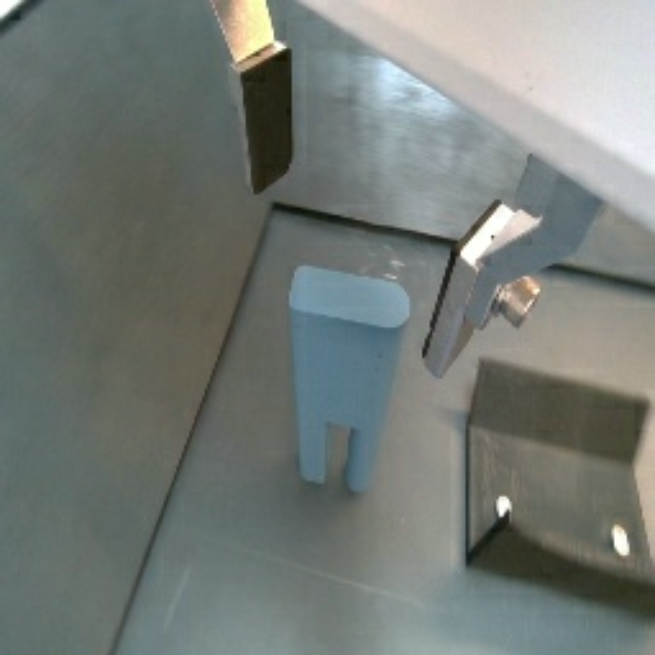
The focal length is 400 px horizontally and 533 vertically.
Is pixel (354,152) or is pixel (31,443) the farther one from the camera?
pixel (354,152)
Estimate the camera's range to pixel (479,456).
296 millimeters
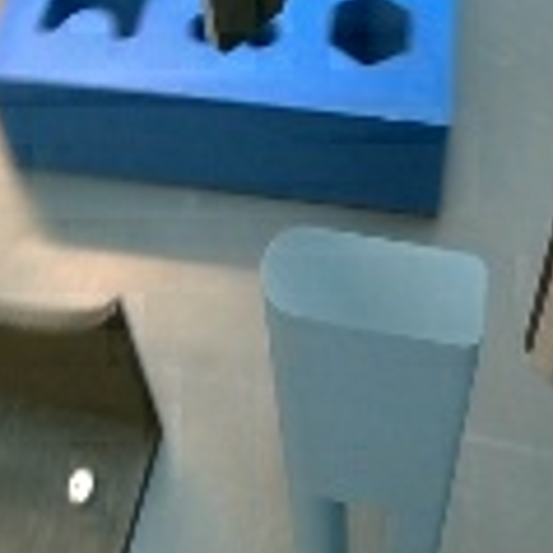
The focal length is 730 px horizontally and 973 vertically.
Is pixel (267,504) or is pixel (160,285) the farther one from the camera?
pixel (160,285)
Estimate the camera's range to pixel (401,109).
332 millimeters
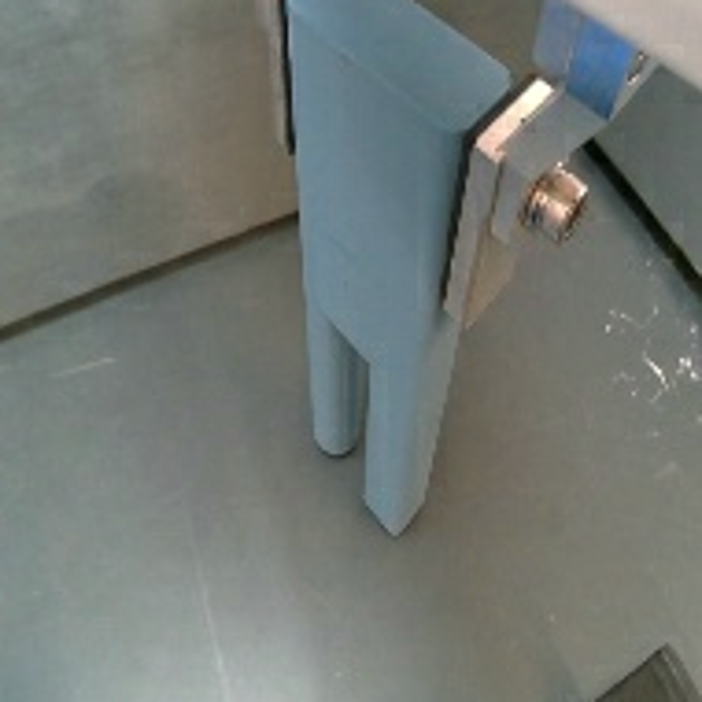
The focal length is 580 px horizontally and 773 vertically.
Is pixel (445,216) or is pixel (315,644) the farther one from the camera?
pixel (315,644)
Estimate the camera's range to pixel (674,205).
288 millimeters
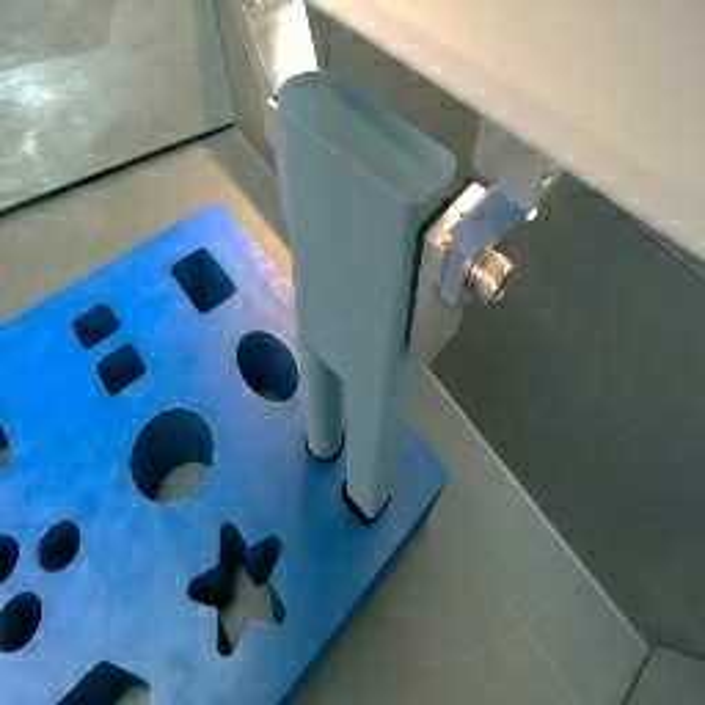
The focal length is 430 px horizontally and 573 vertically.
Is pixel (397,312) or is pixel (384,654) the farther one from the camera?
pixel (384,654)
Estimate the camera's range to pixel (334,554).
215 millimeters
